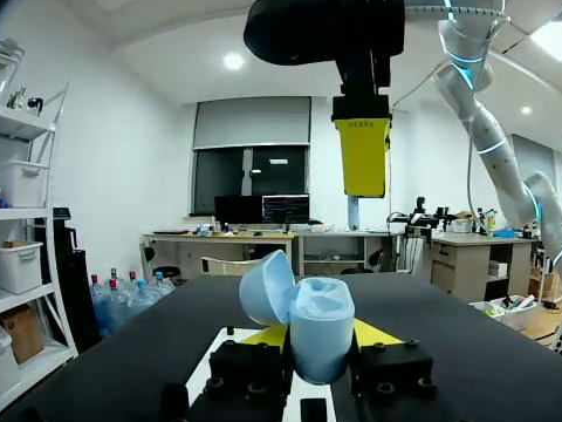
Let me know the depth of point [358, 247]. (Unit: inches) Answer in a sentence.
Looking through the camera, point [358, 247] is about 102 inches away.

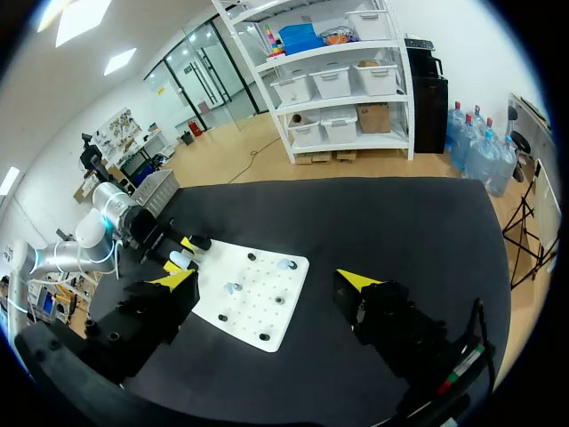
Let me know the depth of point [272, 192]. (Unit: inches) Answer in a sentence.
Looking through the camera, point [272, 192] is about 17 inches away.

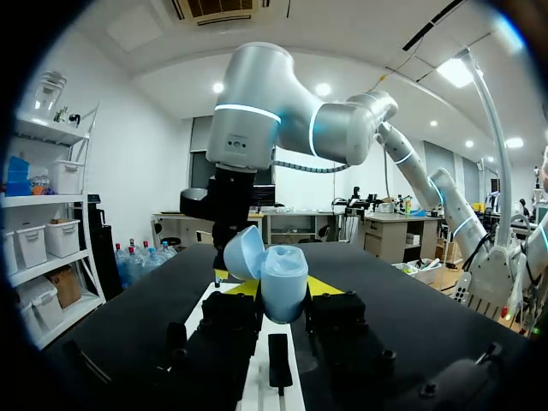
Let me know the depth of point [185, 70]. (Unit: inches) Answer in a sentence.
Looking through the camera, point [185, 70] is about 56 inches away.

